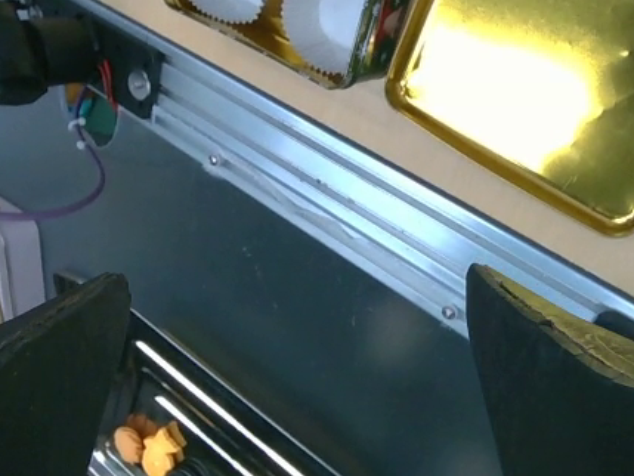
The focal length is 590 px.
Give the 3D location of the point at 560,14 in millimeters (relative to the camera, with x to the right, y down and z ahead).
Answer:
(134, -123, 313)

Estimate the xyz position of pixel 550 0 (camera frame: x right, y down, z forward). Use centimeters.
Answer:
(12.9, -13.1, 31.4)

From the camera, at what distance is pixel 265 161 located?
48.3 cm

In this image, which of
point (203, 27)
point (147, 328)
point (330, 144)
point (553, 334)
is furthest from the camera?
point (147, 328)

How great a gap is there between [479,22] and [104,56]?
0.368m

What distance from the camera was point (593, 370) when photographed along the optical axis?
8.2 centimetres

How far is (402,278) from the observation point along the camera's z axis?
0.440m

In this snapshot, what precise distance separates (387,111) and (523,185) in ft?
0.347

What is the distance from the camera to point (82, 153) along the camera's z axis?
63.9cm

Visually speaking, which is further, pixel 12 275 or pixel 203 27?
pixel 12 275

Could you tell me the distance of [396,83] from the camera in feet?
1.245

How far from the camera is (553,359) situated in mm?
94

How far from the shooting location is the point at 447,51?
35.7 centimetres

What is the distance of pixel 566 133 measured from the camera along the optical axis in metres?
0.333

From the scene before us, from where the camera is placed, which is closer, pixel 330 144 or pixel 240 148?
pixel 330 144

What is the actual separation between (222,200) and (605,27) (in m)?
0.338

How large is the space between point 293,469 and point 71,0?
492mm

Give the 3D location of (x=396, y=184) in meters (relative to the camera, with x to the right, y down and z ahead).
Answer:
(0.057, -0.039, 0.416)

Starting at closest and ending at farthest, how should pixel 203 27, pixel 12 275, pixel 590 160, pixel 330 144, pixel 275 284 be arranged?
pixel 590 160 < pixel 330 144 < pixel 203 27 < pixel 275 284 < pixel 12 275

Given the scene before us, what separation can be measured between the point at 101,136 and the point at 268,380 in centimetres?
30.4

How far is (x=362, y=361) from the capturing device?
492 mm

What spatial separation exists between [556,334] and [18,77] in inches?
19.35

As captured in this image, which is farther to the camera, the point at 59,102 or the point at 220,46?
the point at 59,102
